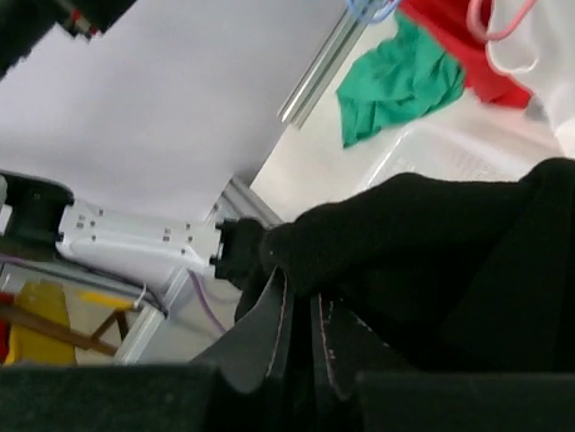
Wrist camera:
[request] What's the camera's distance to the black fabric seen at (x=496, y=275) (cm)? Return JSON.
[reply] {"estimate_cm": 12.9}
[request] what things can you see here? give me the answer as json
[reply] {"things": ["black fabric", "green cloth", "red cloth", "white cloth", "clear plastic container", "robot arm", "gripper", "metal rails", "hangers", "yellow object"]}
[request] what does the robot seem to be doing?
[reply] it seems to be picking up or handling a piece of clothing or fabric.
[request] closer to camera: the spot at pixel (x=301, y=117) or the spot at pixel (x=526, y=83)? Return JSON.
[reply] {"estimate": "spot at pixel (x=526, y=83)"}
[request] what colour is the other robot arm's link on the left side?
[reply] it's white, with black parts at its ends.
